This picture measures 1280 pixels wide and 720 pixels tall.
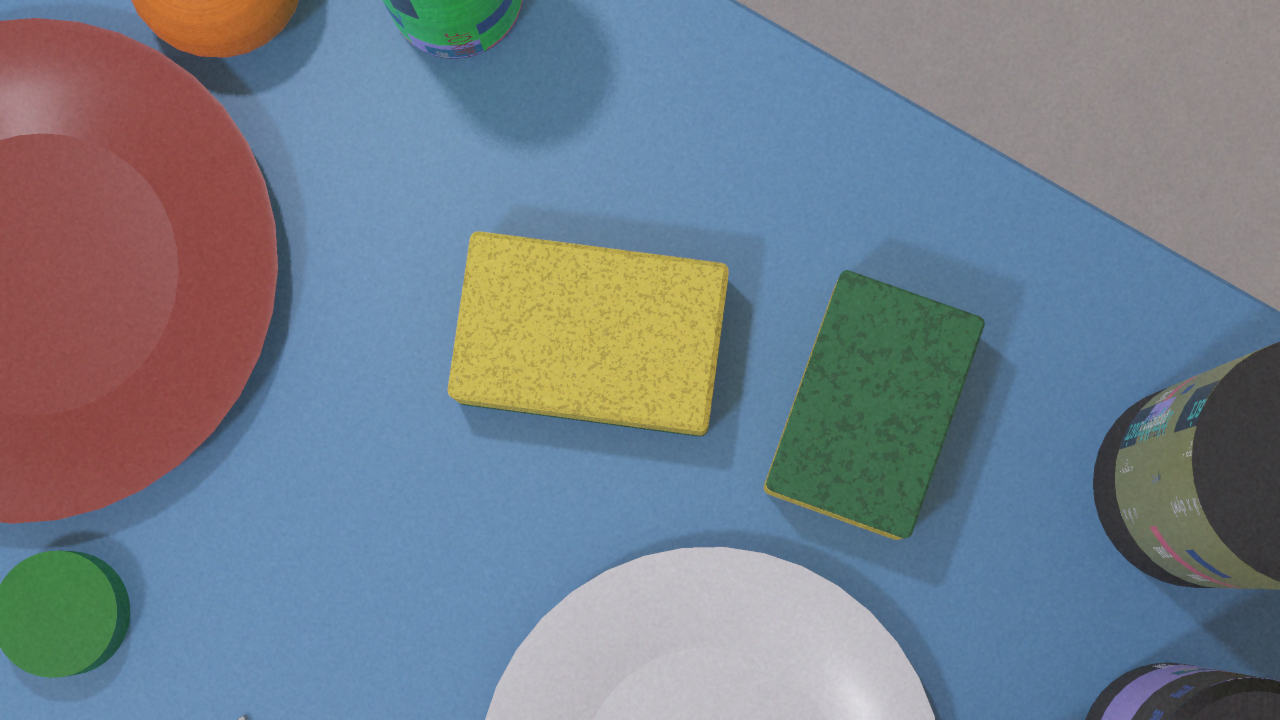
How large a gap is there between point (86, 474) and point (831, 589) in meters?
0.28

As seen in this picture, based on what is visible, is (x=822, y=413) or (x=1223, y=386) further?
(x=822, y=413)

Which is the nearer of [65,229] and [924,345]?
[924,345]

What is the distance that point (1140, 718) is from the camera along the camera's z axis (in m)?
0.65

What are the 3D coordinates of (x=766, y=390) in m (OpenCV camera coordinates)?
(0.048, 0.012, 0.751)

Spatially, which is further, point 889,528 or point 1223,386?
point 889,528

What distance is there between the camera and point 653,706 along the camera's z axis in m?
0.73

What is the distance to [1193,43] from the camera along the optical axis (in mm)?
1590

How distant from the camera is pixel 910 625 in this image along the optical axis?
0.74 metres

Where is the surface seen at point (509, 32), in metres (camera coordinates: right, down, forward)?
(-0.051, -0.128, 0.770)

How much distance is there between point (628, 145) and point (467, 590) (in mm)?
181

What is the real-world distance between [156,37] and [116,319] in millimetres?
113

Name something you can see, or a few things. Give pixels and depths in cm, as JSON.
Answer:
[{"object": "cap", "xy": [62, 613], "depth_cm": 73.2}]

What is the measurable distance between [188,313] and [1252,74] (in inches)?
42.76

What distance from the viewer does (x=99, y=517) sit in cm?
75.3

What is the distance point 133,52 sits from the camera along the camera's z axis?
2.475ft

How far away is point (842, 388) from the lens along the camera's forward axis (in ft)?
2.35

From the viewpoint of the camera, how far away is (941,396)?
28.10 inches
